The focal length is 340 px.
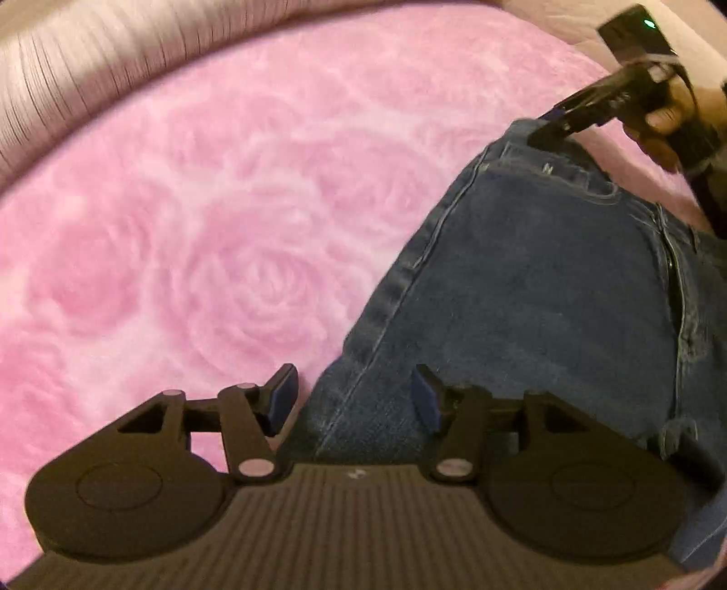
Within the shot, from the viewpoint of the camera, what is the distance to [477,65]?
11.47 inches

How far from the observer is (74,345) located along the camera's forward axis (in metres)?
0.139

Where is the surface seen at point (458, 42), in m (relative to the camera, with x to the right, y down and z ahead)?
(0.118, -0.308, 0.316)

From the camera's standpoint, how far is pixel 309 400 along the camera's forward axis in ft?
0.438

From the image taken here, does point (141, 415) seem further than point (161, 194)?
No

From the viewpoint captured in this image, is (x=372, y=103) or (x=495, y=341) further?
(x=372, y=103)

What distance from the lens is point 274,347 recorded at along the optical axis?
151mm

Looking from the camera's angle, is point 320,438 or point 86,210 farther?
point 86,210

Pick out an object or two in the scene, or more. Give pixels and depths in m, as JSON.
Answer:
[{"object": "jeans", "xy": [536, 290], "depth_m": 0.165}, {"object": "pink rose-patterned blanket", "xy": [191, 236], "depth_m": 0.173}]

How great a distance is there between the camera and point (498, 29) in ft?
1.253

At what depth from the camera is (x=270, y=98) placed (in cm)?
23.1

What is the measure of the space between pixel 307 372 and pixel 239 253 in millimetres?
73

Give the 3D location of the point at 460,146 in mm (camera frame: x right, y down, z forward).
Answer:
(70, -106, 220)

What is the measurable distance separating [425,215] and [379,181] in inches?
1.42

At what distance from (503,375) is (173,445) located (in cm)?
13.5

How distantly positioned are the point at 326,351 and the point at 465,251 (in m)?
0.088

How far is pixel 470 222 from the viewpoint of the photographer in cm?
17.8

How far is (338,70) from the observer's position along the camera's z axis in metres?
0.256
